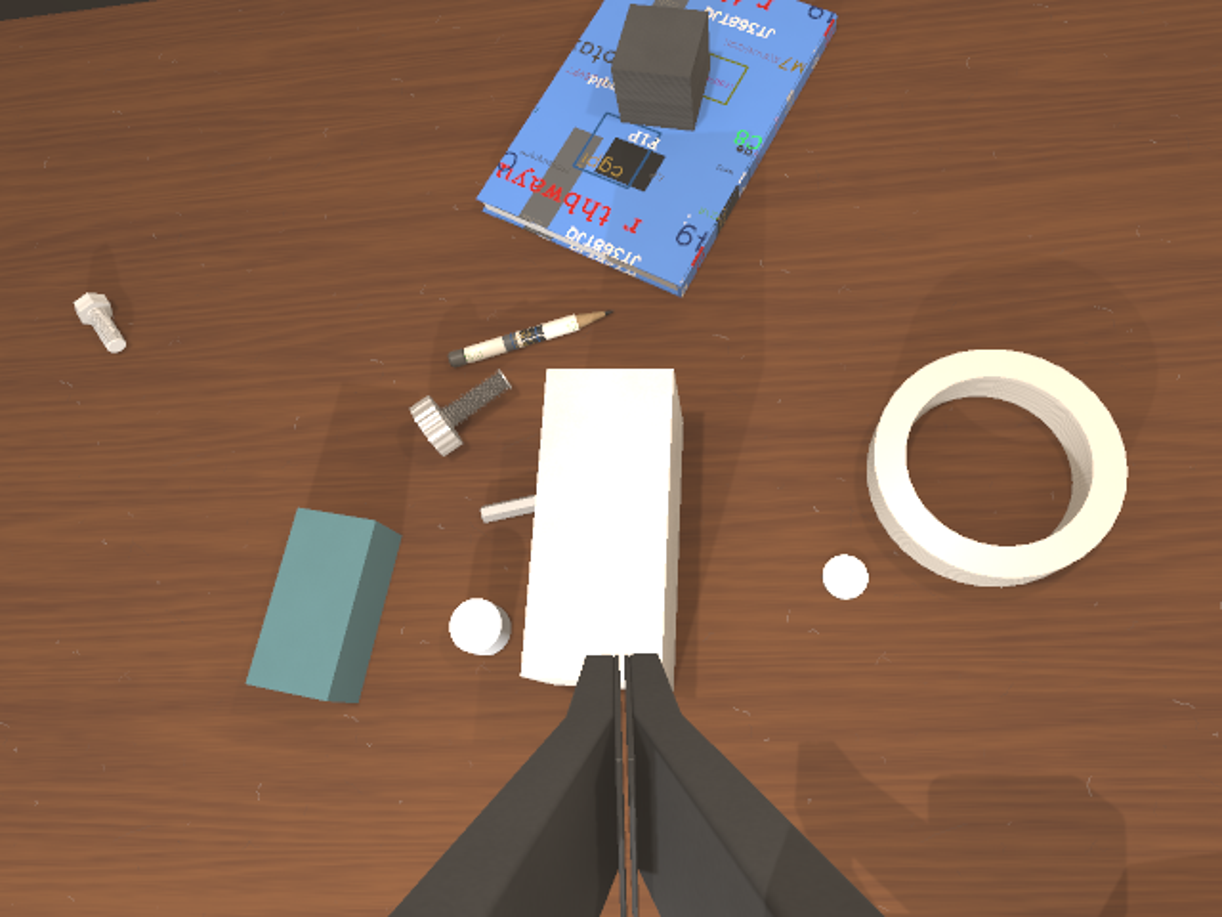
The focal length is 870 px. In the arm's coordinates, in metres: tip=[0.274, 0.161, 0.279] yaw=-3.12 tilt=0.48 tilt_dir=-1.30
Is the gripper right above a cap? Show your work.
Cap: pixel (480, 627)
Going straight down, the gripper lands at: (696, 726)
Offset right in the image ≈ -0.093 m
Offset up in the image ≈ 0.044 m
Image right, in the arm's axes = (cos(yaw), sin(yaw)) = (cos(-3.12), sin(-3.12)) = (-1.000, -0.022)
Image up, in the arm's axes = (-sin(yaw), cos(yaw)) = (0.022, -1.000)
Move = offset right × image right + offset up × image up = -0.093 × (-1.000, -0.022) + 0.044 × (0.022, -1.000) = (0.094, -0.042) m
New position = tip + move = (0.274, 0.161) + (0.094, -0.042) = (0.368, 0.119) m
Distance to move = √(0.094² + (-0.042)²) = 0.103 m
Lined up (within 0.02 m)? 0.103 ≥ 0.02, so no
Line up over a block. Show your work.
Block: pixel (604, 522)
Going straight down, the gripper lands at: (696, 726)
Offset right in the image ≈ -0.029 m
Offset up in the image ≈ 0.078 m
Image right, in the arm's axes = (cos(yaw), sin(yaw)) = (cos(-3.12), sin(-3.12)) = (-1.000, -0.022)
Image up, in the arm's axes = (-sin(yaw), cos(yaw)) = (0.022, -1.000)
Move = offset right × image right + offset up × image up = -0.029 × (-1.000, -0.022) + 0.078 × (0.022, -1.000) = (0.031, -0.077) m
New position = tip + move = (0.274, 0.161) + (0.031, -0.077) = (0.305, 0.084) m
Distance to move = √(0.031² + (-0.077)²) = 0.083 m
Already lined up (within 0.02 m)? 0.083 ≥ 0.02, so no
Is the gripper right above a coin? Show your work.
Coin: pixel (844, 577)
Going straight down, the gripper lands at: (696, 726)
Offset right in the image ≈ 0.069 m
Offset up in the image ≈ 0.062 m
Image right, in the arm's axes = (cos(yaw), sin(yaw)) = (cos(-3.12), sin(-3.12)) = (-1.000, -0.022)
Image up, in the arm's axes = (-sin(yaw), cos(yaw)) = (0.022, -1.000)
Move = offset right × image right + offset up × image up = 0.069 × (-1.000, -0.022) + 0.062 × (0.022, -1.000) = (-0.068, -0.064) m
New position = tip + move = (0.274, 0.161) + (-0.068, -0.064) = (0.206, 0.097) m
Distance to move = √((-0.068)² + (-0.064)²) = 0.093 m
Lined up (within 0.02 m)? 0.093 ≥ 0.02, so no
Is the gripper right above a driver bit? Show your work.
Driver bit: pixel (508, 509)
Going straight down, the gripper lands at: (696, 726)
Offset right in the image ≈ -0.084 m
Offset up in the image ≈ 0.101 m
Image right, in the arm's axes = (cos(yaw), sin(yaw)) = (cos(-3.12), sin(-3.12)) = (-1.000, -0.022)
Image up, in the arm's axes = (-sin(yaw), cos(yaw)) = (0.022, -1.000)
Move = offset right × image right + offset up × image up = -0.084 × (-1.000, -0.022) + 0.101 × (0.022, -1.000) = (0.086, -0.099) m
New position = tip + move = (0.274, 0.161) + (0.086, -0.099) = (0.360, 0.062) m
Distance to move = √(0.086² + (-0.099)²) = 0.131 m
Lined up (within 0.02 m)? 0.131 ≥ 0.02, so no
